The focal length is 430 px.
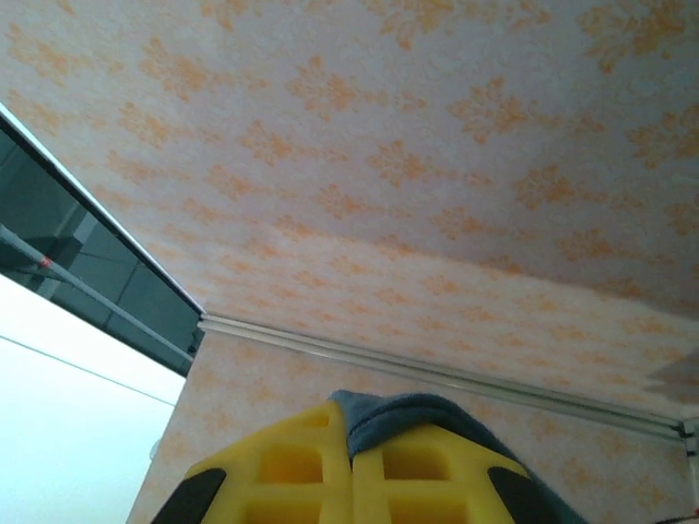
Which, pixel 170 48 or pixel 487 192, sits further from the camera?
pixel 487 192

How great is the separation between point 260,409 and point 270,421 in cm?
3.1

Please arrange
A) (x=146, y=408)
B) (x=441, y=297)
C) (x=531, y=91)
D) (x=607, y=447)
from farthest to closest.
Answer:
(x=146, y=408) > (x=607, y=447) > (x=441, y=297) > (x=531, y=91)

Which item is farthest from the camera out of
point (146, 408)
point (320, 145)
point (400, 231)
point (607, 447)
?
point (146, 408)

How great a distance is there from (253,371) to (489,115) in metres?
0.731

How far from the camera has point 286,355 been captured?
887 millimetres

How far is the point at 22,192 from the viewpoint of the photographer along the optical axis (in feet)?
6.717

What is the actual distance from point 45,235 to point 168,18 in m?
2.282

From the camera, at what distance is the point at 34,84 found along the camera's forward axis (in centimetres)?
38.6

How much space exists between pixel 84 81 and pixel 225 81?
0.140 m

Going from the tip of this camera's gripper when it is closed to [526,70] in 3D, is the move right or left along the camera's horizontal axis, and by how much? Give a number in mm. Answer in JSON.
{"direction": "right", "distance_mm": 107}

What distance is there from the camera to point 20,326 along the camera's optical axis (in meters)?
1.713

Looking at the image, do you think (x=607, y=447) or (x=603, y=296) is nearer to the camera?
(x=603, y=296)

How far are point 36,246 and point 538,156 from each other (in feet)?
7.895

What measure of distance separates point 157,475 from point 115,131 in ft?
2.192

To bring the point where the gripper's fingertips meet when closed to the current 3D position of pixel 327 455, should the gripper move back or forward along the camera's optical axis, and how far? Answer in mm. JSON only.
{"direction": "back", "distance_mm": 25}

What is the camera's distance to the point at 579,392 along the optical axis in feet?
2.562

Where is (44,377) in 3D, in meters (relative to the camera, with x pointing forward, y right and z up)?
(1.851, -1.357, -0.520)

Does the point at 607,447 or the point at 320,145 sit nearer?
the point at 320,145

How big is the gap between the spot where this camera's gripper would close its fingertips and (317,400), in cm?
79.6

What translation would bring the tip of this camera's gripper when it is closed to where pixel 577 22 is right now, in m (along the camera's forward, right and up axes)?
(0.138, 0.122, 0.164)

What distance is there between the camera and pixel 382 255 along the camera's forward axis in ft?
1.694

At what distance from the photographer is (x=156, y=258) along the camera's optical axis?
2.300 ft

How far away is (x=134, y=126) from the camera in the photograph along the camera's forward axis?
40.8 cm

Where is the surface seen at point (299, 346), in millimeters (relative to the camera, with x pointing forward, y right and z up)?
(878, -111, -181)

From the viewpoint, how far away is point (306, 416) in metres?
0.082

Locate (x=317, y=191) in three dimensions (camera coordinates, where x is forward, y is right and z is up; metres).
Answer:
(0.431, -0.037, 0.067)
